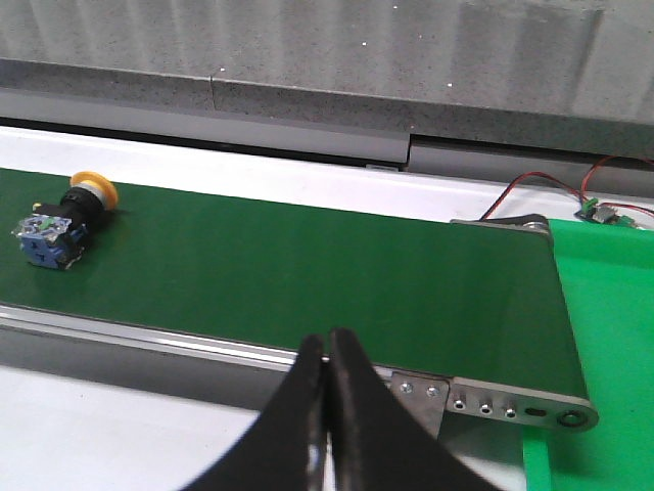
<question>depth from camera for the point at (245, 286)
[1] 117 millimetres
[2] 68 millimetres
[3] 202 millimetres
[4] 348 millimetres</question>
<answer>4</answer>
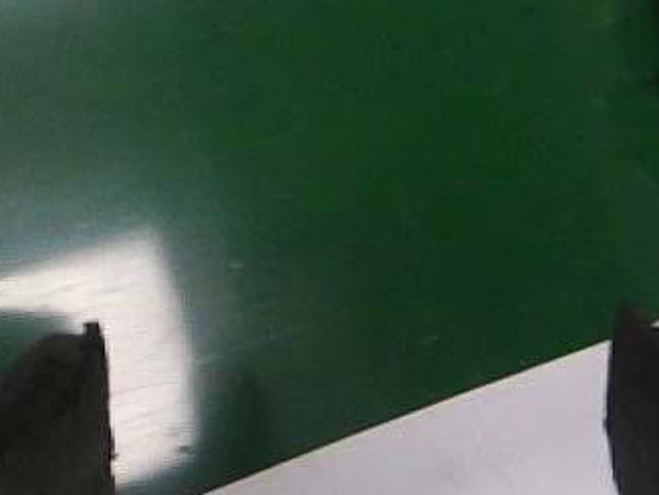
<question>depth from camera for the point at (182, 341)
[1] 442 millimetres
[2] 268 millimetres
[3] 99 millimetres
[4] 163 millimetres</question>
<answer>2</answer>
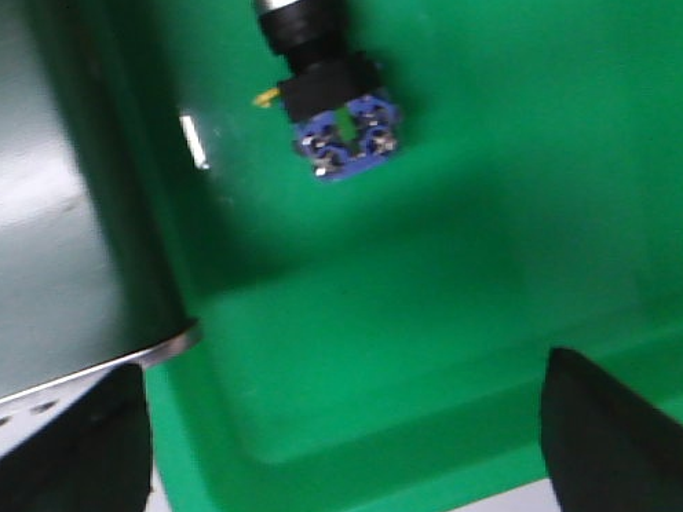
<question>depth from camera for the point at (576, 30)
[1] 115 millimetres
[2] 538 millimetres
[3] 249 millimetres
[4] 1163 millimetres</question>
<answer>3</answer>
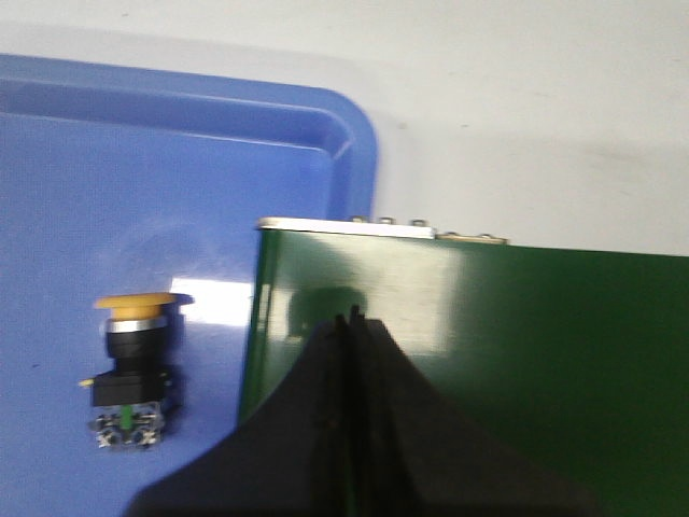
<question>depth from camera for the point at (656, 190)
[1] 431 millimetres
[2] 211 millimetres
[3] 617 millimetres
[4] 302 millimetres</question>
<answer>4</answer>
